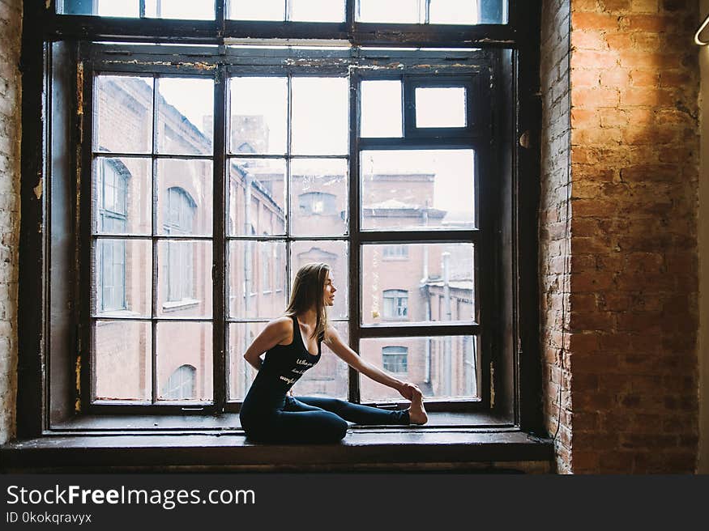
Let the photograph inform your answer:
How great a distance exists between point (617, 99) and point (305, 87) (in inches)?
60.8

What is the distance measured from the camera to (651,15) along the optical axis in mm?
2118

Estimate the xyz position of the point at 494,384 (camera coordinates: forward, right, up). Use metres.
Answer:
(2.62, 0.77, -0.65)

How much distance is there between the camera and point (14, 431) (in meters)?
2.31

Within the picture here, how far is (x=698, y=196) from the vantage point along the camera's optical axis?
2.10m

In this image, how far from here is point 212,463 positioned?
222 cm

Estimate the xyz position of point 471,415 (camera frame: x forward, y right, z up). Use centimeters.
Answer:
(258, 63, -81)

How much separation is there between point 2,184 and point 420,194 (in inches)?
81.0

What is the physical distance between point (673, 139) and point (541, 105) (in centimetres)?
60

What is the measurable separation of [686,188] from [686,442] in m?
1.11

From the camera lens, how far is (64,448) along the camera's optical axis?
220cm

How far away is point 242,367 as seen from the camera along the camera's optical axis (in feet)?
8.60

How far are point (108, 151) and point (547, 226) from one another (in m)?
2.32

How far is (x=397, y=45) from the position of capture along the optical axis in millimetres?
2481

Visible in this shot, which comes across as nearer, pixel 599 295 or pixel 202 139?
pixel 599 295

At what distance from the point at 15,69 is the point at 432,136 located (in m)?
2.12

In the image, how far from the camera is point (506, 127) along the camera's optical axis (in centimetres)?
255

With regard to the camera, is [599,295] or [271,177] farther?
[271,177]

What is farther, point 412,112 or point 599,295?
point 412,112

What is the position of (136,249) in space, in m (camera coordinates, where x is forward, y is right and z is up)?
(2.59, -1.18, 0.09)

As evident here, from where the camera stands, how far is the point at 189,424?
8.03 ft
